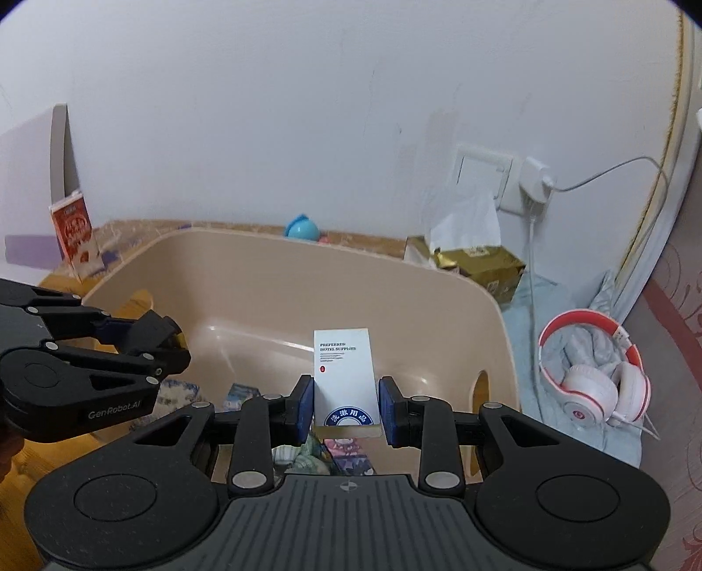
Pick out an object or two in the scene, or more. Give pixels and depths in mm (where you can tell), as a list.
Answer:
- gold tissue box [483,264]: 372 mm
- charger cable [531,278]

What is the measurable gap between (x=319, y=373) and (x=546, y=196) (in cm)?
43.1

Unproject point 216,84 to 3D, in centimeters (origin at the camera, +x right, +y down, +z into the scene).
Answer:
(-20.8, -35.8, 40.5)

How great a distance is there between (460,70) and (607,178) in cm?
31.2

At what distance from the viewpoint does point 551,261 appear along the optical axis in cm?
52.0

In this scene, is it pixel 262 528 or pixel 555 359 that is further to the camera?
pixel 555 359

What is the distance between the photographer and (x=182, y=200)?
55.0cm

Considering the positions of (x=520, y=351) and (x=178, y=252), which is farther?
(x=520, y=351)

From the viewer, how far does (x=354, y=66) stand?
14.80 inches

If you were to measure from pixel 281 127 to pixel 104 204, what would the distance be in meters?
0.466

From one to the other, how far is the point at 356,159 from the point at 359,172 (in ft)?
0.072

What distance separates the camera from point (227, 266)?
300 mm

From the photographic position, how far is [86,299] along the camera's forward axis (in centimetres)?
19.6

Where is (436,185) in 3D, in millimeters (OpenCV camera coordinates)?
(141, -193, 477)

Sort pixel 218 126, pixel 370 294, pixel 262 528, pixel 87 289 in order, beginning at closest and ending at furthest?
pixel 262 528, pixel 370 294, pixel 87 289, pixel 218 126

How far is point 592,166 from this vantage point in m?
0.392

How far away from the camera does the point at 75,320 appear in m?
0.156

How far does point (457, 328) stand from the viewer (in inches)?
10.43
